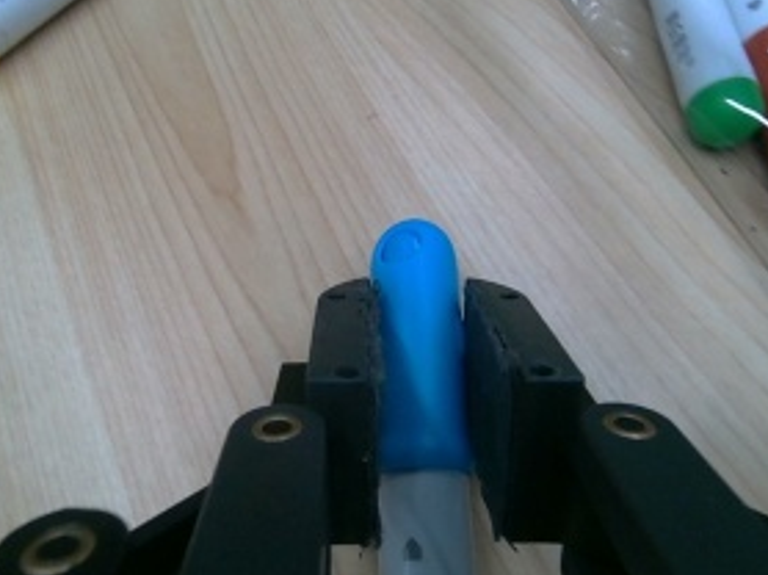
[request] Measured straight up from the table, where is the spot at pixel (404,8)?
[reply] Measured up from the table, the spot at pixel (404,8) is at 0 mm.
